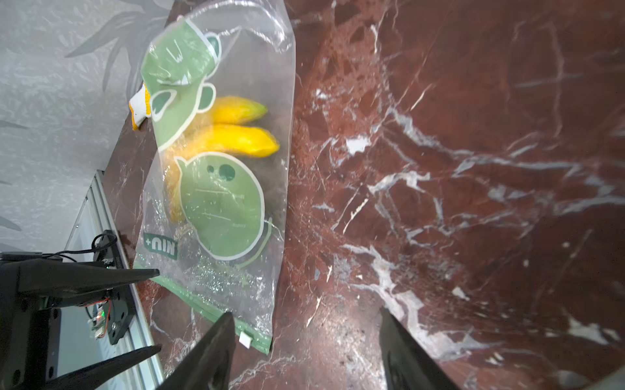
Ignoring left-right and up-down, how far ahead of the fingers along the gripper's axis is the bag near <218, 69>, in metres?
0.182 metres
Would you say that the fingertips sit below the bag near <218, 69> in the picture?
Yes
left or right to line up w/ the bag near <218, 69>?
Left
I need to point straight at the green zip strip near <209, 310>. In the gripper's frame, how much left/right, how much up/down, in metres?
0.108 metres left; 0.126 metres down
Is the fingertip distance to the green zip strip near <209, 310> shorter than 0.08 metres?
No
